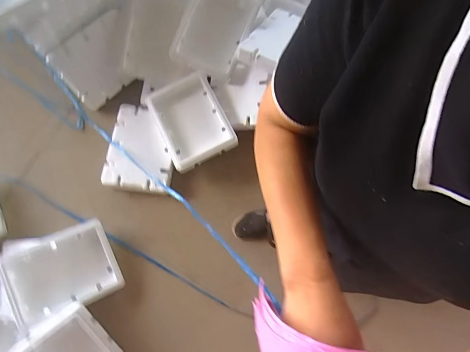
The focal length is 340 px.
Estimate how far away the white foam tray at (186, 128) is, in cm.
135.3
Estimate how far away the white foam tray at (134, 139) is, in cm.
136.7
